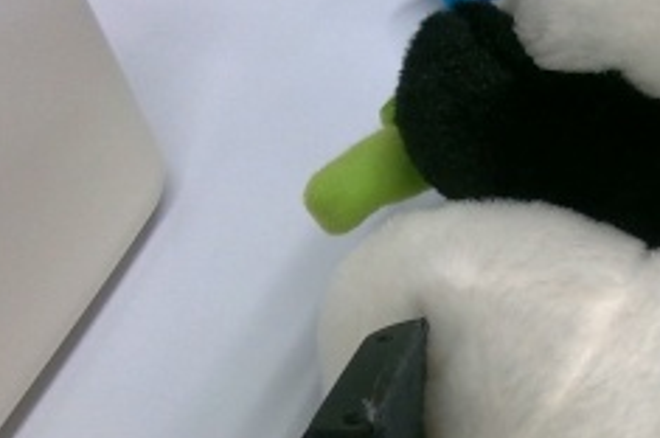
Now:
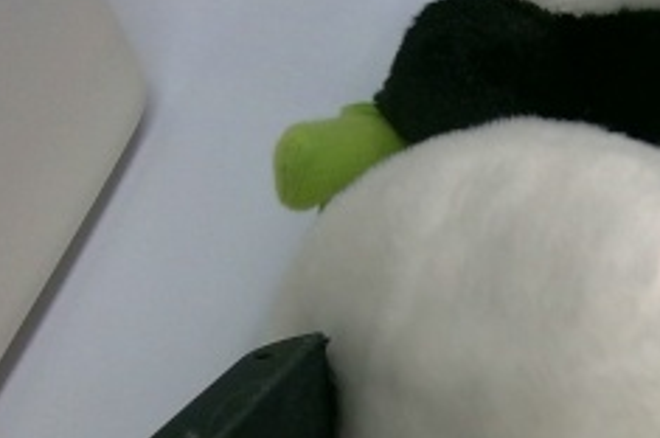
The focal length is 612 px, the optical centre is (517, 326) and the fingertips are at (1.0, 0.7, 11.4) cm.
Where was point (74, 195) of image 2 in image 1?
[85, 276]
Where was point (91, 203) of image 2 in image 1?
[102, 283]
